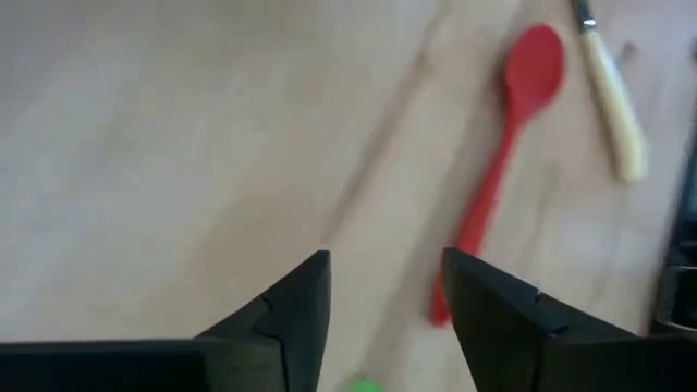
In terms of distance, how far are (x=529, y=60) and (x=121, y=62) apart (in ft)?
0.74

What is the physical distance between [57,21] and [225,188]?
0.10 meters

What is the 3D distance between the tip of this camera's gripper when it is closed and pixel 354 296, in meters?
0.07

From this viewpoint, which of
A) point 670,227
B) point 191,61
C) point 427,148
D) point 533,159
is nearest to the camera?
point 191,61

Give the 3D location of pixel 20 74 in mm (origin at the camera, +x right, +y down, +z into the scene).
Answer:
(-138, -52, 146)

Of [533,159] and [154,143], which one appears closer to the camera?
[154,143]

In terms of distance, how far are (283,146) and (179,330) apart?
0.315 feet

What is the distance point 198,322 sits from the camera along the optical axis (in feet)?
0.51

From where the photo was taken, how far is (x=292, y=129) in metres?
0.18

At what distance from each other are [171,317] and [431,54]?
0.20m

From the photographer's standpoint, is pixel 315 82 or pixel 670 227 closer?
pixel 315 82

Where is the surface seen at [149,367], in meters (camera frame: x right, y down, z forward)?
(-0.021, 0.017, 0.036)

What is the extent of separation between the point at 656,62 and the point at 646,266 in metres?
0.16

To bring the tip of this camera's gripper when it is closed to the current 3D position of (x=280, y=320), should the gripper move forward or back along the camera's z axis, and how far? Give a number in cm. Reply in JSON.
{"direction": "back", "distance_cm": 4.6}

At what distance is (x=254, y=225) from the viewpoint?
0.549ft

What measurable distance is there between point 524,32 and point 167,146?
21.8 centimetres

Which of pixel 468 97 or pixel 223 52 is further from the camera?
pixel 468 97

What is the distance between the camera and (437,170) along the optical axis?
0.663ft

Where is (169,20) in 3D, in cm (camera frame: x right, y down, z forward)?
(-8.7, -8.6, 16.7)

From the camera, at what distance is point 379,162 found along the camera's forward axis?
19.2 centimetres

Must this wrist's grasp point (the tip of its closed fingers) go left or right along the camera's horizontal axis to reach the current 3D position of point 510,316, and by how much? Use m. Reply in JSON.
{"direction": "right", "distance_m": 0.021}

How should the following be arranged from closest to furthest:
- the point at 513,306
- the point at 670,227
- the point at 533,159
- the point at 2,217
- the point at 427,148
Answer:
the point at 513,306 → the point at 2,217 → the point at 427,148 → the point at 533,159 → the point at 670,227

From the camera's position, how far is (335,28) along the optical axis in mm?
194

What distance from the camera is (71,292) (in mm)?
142

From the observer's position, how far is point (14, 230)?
0.14 meters

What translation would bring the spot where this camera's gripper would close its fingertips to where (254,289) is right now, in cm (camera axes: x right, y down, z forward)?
(-5.5, 2.2, 5.4)

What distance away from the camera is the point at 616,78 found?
24.5cm
